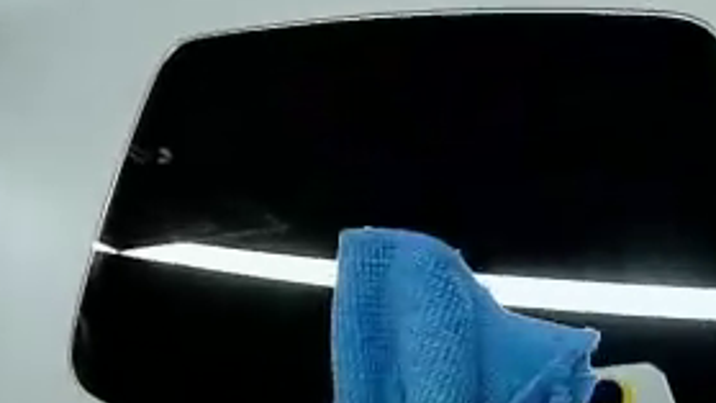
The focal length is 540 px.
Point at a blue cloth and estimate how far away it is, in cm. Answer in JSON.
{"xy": [445, 378], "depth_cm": 10.5}
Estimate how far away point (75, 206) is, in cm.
22.0
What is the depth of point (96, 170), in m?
0.223
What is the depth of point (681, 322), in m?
0.117
